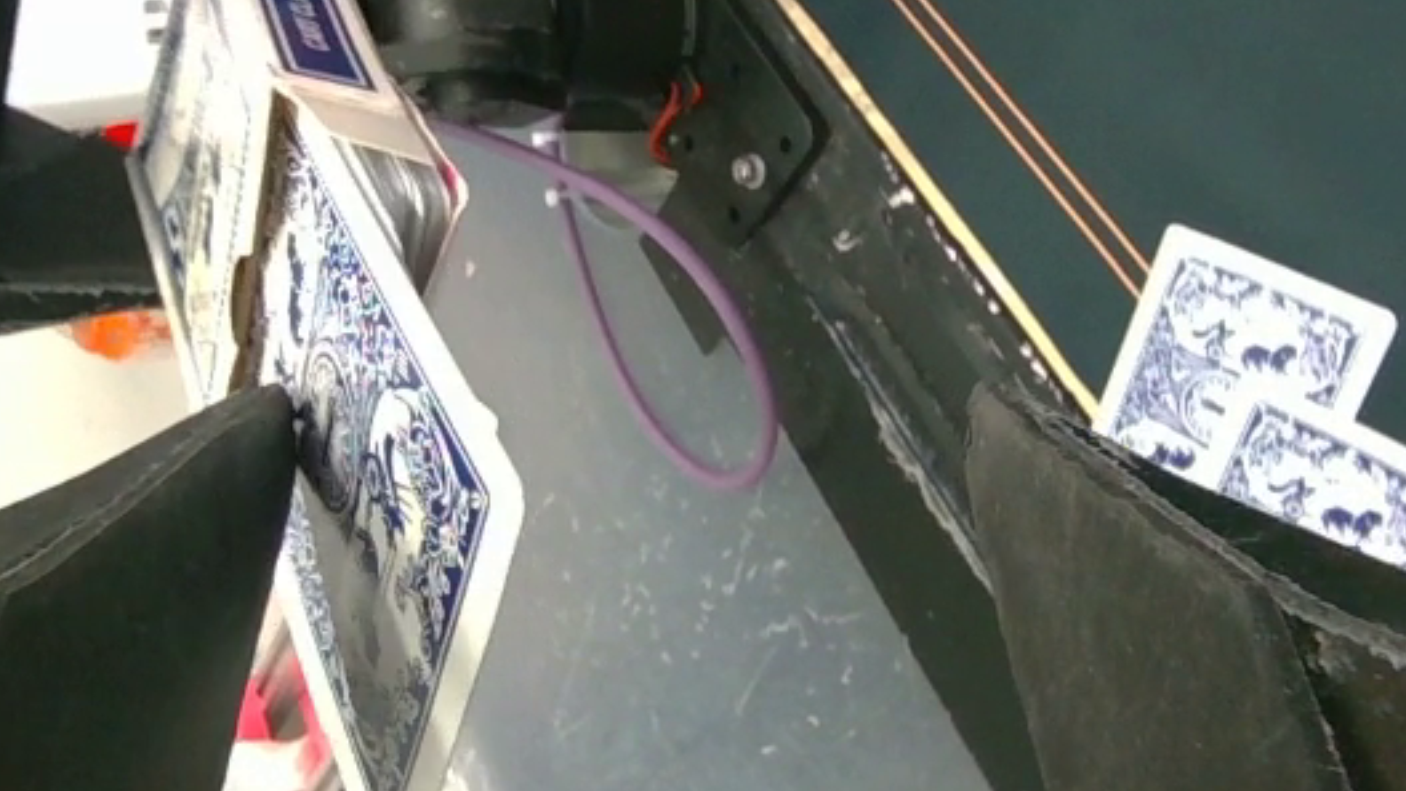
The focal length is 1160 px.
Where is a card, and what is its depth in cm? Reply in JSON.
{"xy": [1242, 320], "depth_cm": 31.4}
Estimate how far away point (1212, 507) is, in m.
0.103
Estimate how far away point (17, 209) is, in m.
0.202
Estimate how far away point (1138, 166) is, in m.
0.335
